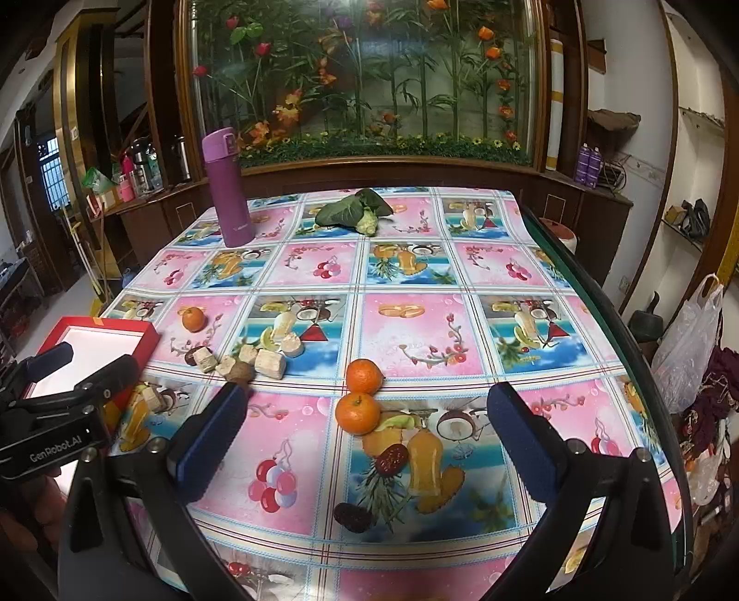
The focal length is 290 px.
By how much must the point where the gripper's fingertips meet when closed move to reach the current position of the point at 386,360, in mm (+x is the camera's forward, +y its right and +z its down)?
(149, 19, 19)

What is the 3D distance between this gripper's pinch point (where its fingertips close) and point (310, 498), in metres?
0.12

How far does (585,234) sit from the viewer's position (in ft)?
3.61

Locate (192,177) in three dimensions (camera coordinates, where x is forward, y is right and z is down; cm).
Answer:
(123.8, -95.6, -70.1)

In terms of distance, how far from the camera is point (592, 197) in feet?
3.23

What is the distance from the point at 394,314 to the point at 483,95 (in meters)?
1.35

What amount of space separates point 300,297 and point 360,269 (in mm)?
98

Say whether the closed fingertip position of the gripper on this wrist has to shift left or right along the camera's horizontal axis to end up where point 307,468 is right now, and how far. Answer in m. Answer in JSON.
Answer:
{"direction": "left", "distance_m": 0.047}

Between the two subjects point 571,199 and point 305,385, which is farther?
point 571,199

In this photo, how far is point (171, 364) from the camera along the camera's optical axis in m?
0.28

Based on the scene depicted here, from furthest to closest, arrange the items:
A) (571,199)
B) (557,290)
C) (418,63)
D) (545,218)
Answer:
(545,218), (571,199), (418,63), (557,290)

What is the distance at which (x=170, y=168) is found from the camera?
1.23 meters

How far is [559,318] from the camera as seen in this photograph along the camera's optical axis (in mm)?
309

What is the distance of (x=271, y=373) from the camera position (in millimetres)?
254

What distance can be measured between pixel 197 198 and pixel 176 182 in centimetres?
23.0

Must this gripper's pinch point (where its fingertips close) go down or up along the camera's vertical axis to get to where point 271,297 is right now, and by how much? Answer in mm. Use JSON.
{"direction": "up", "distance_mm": 46}

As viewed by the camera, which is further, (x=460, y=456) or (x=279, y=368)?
(x=279, y=368)

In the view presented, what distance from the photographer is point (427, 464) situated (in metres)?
0.19

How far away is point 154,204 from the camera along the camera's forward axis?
1.17m

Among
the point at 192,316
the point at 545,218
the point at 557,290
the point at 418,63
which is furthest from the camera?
the point at 545,218

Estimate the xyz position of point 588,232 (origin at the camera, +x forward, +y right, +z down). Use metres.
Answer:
(1.091, 1.139, -0.371)

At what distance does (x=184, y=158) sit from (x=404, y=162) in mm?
1267

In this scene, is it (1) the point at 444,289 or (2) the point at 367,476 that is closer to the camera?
(2) the point at 367,476

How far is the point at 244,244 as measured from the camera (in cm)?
50.5

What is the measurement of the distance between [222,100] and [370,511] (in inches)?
66.41

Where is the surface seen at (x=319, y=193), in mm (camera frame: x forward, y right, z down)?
(613, -107, -255)

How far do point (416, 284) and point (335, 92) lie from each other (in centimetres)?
119.7
